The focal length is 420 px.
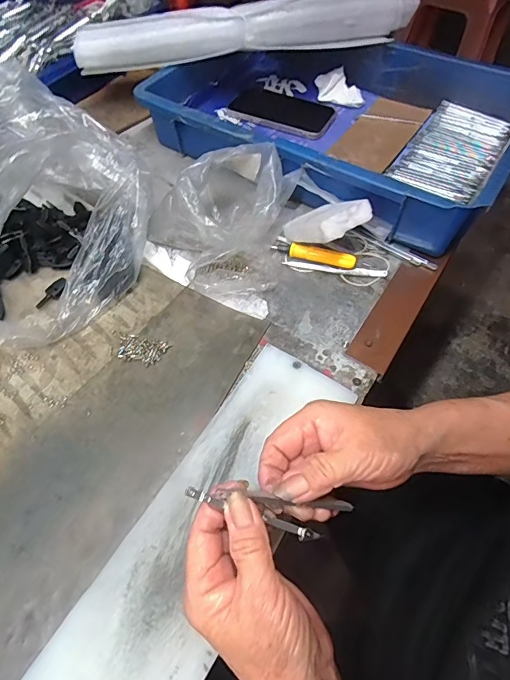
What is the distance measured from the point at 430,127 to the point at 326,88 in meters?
0.157

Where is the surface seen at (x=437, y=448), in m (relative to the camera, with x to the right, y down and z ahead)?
(0.116, 0.069, 0.280)

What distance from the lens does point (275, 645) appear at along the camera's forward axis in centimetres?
21.2

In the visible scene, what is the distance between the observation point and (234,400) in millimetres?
362

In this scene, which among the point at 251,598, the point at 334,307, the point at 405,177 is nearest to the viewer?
the point at 251,598

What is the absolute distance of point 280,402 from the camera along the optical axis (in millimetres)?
359

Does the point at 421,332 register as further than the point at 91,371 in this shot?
Yes

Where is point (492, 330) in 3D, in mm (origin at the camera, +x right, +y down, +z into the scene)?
(617, -28, 1131)

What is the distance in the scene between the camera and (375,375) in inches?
15.09

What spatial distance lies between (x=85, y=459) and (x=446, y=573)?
0.294m

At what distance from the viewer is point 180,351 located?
395 mm

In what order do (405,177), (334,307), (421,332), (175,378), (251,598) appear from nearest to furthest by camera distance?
(251,598) → (175,378) → (334,307) → (405,177) → (421,332)

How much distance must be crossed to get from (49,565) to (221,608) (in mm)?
151

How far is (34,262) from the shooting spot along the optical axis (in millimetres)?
437

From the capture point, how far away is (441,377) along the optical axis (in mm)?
1073

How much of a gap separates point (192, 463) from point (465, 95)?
55.8cm

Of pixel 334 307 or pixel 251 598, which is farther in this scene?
pixel 334 307

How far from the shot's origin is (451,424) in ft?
0.938

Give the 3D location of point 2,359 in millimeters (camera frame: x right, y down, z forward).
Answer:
(-239, 18, 385)

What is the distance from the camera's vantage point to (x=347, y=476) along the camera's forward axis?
0.837 feet

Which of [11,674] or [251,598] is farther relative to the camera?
[11,674]

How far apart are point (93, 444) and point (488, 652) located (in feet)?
0.953

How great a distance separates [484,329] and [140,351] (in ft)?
3.359
